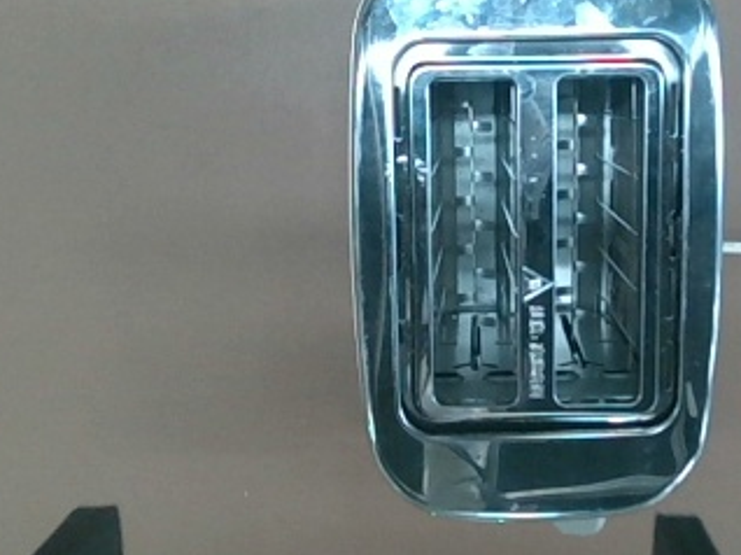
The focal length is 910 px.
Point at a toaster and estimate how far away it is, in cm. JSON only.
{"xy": [539, 229], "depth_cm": 37.6}
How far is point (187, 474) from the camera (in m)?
0.581
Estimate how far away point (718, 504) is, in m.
0.581
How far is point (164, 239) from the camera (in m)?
0.561
